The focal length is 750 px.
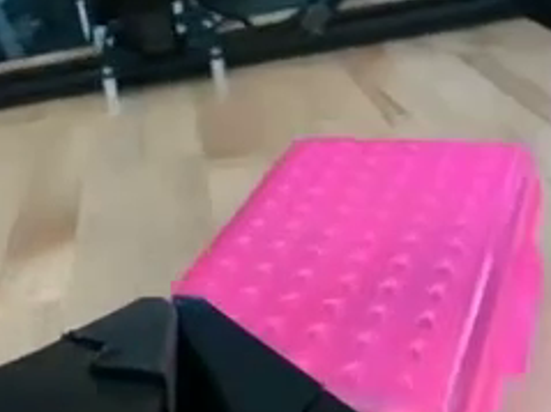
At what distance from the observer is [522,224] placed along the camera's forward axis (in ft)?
1.094

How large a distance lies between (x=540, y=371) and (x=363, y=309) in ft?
0.337

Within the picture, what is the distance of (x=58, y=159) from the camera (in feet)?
1.933

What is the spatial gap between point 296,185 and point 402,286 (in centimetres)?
9.6

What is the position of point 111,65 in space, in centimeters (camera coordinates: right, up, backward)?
(-16.1, 13.9, -72.2)

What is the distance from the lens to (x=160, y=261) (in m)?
0.440

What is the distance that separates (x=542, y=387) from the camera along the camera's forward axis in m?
0.332

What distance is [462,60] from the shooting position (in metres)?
0.682

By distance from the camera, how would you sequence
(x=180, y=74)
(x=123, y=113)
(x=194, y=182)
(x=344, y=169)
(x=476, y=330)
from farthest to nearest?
(x=180, y=74), (x=123, y=113), (x=194, y=182), (x=344, y=169), (x=476, y=330)

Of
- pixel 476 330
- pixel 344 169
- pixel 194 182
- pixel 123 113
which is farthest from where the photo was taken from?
pixel 123 113

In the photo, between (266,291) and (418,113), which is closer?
(266,291)

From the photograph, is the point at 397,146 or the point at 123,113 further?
the point at 123,113

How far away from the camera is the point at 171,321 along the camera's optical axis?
3.69 inches

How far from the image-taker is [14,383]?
6.4 cm

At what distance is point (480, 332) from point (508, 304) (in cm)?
4.2

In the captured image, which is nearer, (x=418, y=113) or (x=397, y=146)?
(x=397, y=146)

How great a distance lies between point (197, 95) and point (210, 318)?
599 millimetres

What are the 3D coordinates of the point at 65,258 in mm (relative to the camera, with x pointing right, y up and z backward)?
(-131, -33, -452)

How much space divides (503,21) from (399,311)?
1.815ft

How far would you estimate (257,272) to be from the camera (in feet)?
1.005

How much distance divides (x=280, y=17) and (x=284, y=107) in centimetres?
18.0

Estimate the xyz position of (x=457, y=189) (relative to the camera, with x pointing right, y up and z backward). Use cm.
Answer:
(7.6, 0.7, -35.3)

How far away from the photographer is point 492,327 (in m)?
0.278
